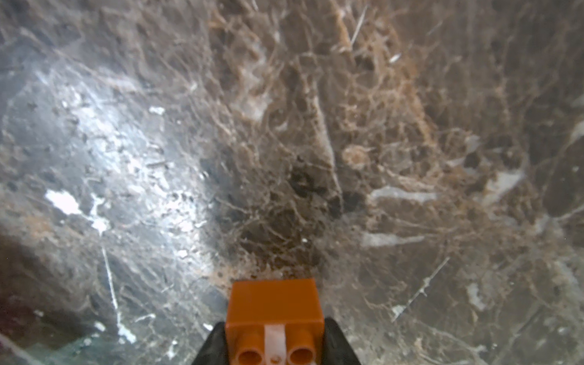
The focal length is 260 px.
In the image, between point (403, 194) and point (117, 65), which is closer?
point (117, 65)

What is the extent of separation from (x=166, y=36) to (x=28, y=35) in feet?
0.12

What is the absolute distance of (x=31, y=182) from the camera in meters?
0.08

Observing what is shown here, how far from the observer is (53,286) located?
0.09 metres

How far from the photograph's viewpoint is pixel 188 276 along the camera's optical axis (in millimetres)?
93

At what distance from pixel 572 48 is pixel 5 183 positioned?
0.580 feet

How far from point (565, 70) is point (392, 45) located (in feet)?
0.18

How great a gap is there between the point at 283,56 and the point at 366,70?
0.02 meters

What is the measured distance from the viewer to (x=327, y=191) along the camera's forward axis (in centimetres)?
8.8

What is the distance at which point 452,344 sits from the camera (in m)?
0.12

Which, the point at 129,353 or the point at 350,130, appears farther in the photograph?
the point at 129,353

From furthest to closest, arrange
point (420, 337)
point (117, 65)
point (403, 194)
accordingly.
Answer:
point (420, 337), point (403, 194), point (117, 65)

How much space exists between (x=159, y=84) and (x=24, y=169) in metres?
0.05

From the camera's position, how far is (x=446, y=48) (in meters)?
0.08

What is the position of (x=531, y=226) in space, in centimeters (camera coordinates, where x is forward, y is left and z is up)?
(10.1, -8.9, -1.6)

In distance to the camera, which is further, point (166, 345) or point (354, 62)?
point (166, 345)

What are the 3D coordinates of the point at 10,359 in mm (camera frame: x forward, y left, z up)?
(98, 119, -70)

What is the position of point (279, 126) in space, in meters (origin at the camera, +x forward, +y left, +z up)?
(0.079, 0.004, 0.016)

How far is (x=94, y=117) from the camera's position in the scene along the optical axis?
72 millimetres

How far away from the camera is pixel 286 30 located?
7.1 centimetres

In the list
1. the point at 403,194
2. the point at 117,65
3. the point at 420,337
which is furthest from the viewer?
the point at 420,337

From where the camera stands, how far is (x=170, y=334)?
4.01 inches
